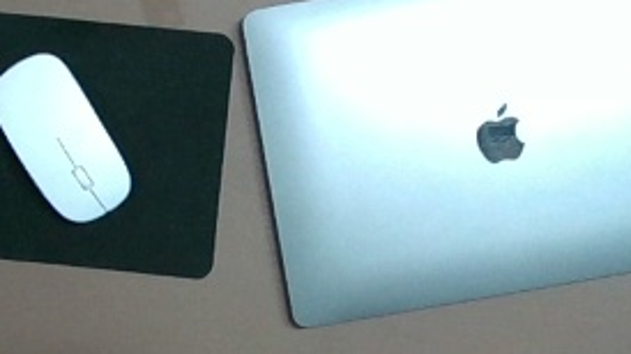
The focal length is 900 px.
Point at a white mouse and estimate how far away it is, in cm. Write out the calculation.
Location: (58, 136)
Edges: (14, 64), (104, 214)
Apparent span = √((104 - 14)² + (214 - 64)²) = 175 px
Actual span ≈ 11.2 cm
Distance from the camera = focal length × actual span / apparent span = 900 × 11.2 / 175 = 57.6 cm
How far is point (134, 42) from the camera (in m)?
0.58
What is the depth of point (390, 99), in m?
0.58
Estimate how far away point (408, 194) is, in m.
0.59
